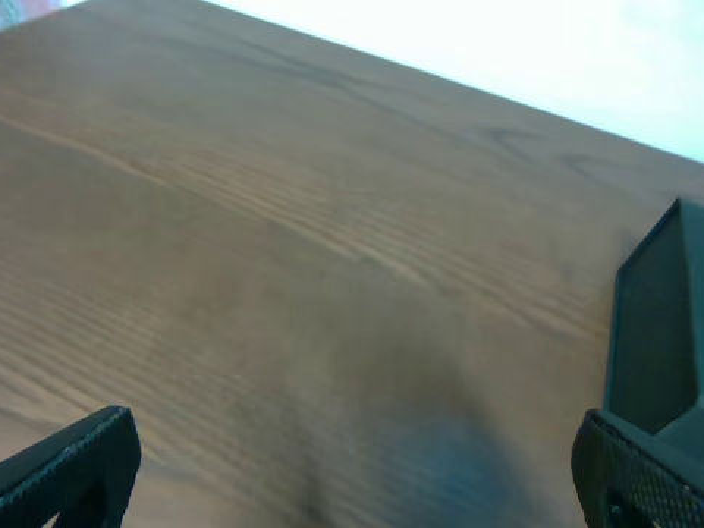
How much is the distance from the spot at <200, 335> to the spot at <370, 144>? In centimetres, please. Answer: about 26.1 centimetres
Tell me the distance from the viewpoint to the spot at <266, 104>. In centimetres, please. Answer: about 48.6 centimetres
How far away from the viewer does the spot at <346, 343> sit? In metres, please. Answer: about 0.305 metres
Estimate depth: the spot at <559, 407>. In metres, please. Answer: about 0.298 metres
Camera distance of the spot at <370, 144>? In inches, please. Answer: about 18.3 inches
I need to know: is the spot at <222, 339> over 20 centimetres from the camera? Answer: yes
